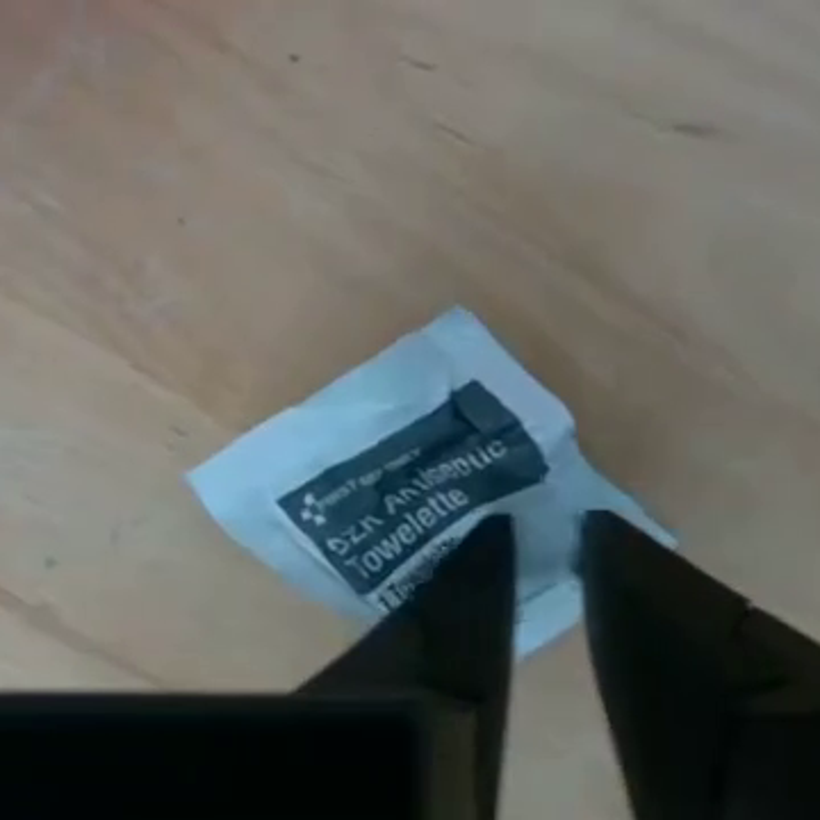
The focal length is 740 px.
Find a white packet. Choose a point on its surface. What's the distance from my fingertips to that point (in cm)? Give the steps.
Where the fingertips would meet: pixel (545, 544), depth ≈ 10.9 cm
White packet: pixel (427, 445), depth ≈ 10.6 cm
Forward = object depth − fingertip depth = 10.6 − 10.9 = -0.3 cm
Right of the fingertips ≈ -1.7 cm
Down from the fingertips ≈ -1.5 cm
Straight-line distance = √(forward² + right² + down²) = √((-0.3)² + (-1.7)² + (-1.5)²) = 2.3 cm
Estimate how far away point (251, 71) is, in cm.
10.4
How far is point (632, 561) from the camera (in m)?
0.086
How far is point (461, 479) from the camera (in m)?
0.107
